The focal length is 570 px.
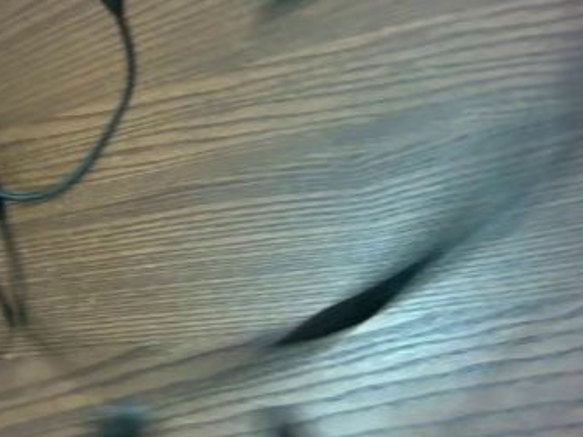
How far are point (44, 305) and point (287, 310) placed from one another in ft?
0.513

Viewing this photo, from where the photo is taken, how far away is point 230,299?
1.032 ft

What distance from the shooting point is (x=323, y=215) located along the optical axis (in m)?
0.315

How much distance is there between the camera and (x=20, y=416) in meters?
0.324

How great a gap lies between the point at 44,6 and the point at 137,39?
92 mm

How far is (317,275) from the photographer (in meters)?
0.308

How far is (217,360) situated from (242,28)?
0.204 metres

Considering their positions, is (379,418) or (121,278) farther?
(121,278)

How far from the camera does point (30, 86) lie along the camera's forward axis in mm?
387

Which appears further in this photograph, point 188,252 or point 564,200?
point 188,252

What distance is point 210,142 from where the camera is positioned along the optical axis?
13.47 inches

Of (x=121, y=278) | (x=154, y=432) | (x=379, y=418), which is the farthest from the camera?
(x=121, y=278)

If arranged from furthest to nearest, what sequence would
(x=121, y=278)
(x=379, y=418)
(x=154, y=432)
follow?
1. (x=121, y=278)
2. (x=154, y=432)
3. (x=379, y=418)

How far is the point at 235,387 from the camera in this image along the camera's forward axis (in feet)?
0.990

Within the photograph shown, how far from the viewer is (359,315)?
298mm

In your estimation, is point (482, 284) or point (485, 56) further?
point (485, 56)

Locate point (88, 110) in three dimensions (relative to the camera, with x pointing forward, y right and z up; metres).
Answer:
(0.369, -0.137, 0.073)

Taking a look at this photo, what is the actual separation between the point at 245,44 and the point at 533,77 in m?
0.161

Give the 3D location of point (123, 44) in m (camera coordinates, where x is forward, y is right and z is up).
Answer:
(0.376, -0.115, 0.119)

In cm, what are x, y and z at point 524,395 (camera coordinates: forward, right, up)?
(27.4, 10.4, -8.1)

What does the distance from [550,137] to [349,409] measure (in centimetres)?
16.8

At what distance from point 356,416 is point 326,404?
1.5 cm

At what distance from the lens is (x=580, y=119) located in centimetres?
30.0
